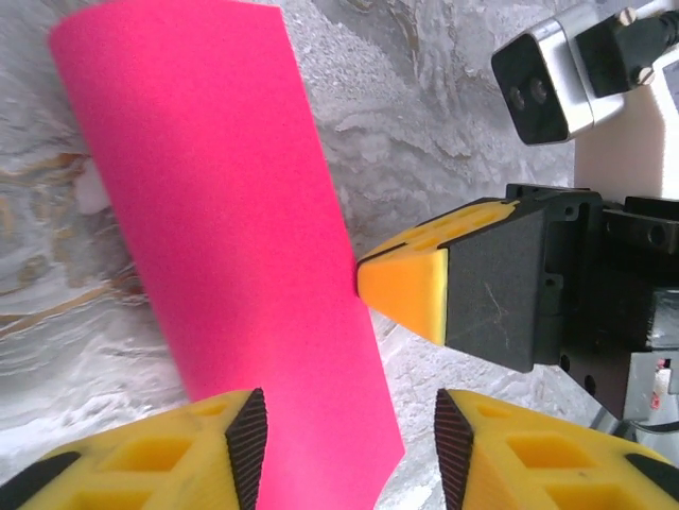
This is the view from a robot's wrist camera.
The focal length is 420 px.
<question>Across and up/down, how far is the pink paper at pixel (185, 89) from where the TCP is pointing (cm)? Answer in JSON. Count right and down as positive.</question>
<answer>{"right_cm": -4.8, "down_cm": -6.3}</answer>
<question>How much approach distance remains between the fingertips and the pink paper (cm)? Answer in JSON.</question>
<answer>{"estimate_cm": 6.0}</answer>
